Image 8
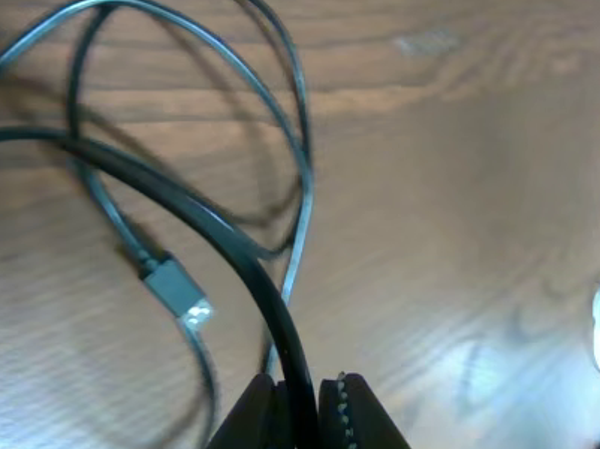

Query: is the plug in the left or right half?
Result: Left.
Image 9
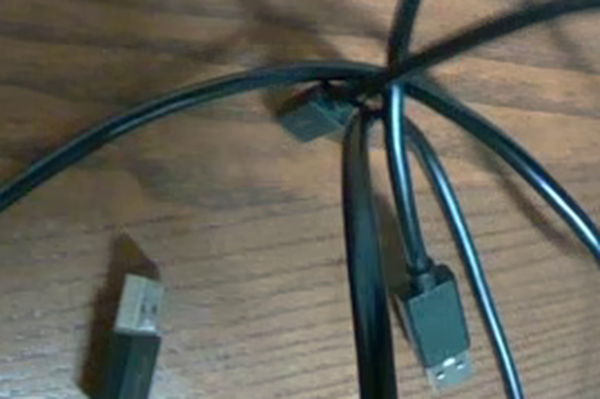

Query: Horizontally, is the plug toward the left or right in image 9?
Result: Right.
